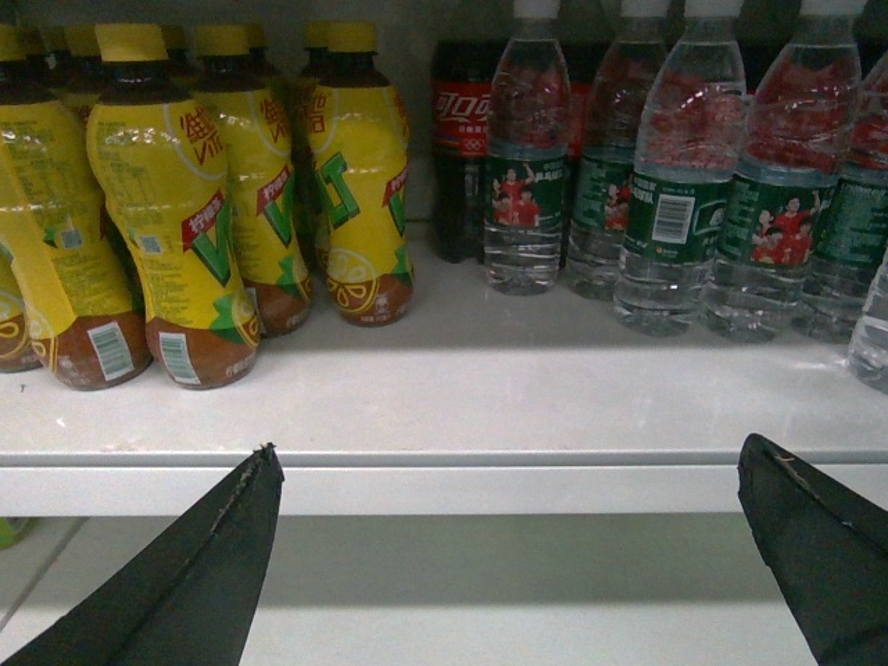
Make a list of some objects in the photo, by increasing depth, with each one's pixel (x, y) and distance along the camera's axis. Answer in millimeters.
yellow tea bottle: [158, 158]; 281 mm
yellow tea bottle: [85, 325]; 334 mm
clear plastic water bottle: [801, 114]; 336 mm
yellow tea bottle: [254, 131]; 340 mm
clear plastic water bottle: [690, 132]; 350 mm
yellow tea bottle: [358, 125]; 352 mm
yellow tea bottle: [17, 354]; 368 mm
clear plastic water bottle: [851, 242]; 375 mm
clear plastic water bottle: [626, 74]; 395 mm
clear plastic water bottle: [530, 92]; 403 mm
cola bottle: [464, 63]; 453 mm

